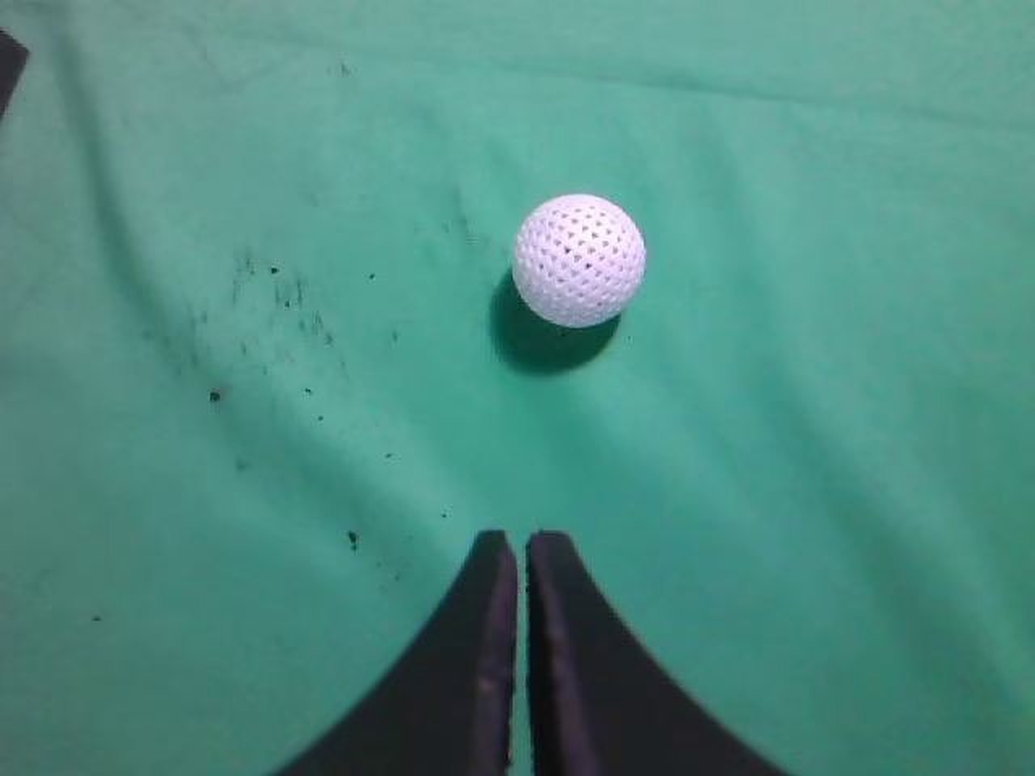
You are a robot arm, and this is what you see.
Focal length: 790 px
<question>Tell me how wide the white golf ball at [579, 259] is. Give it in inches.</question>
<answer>1.5 in.</answer>
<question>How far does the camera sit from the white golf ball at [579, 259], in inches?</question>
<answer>8.9 in.</answer>
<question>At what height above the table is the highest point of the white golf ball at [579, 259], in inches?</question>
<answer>1.5 in.</answer>
